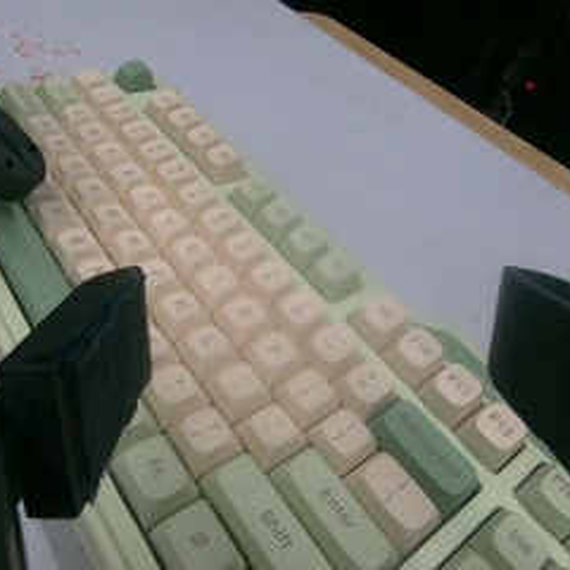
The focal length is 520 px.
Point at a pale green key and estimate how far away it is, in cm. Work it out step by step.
Pixel: (355, 545)
Edge pixels: (311, 536), (355, 500)
Span in pixels = sqrt((355 - 311)^2 + (536 - 500)^2) = 57 px
Physical span ≈ 1.6 cm
Distance from the camera = focal length * physical span / span in pixels = 520 * 1.6 / 57 = 14.6 cm
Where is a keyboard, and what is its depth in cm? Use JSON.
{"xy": [326, 447], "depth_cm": 16.3}
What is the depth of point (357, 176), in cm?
34.7
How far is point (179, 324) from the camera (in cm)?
18.4
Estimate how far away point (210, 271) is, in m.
0.20
